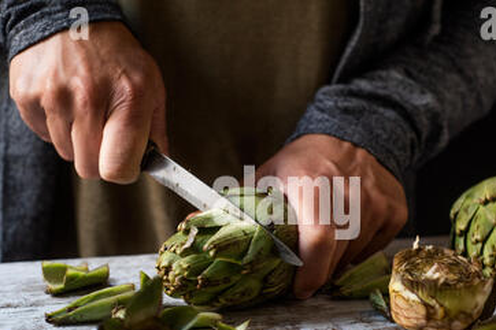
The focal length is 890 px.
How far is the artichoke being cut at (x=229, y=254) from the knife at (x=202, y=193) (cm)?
Around 5.3cm.

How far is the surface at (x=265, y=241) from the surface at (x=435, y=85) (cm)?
Around 24.9cm.

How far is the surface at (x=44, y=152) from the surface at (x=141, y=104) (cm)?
Around 16.5cm.

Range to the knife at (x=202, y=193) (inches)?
Around 22.1in.

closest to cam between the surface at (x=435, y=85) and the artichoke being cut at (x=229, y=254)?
The artichoke being cut at (x=229, y=254).

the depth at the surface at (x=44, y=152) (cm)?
Around 71.4cm.

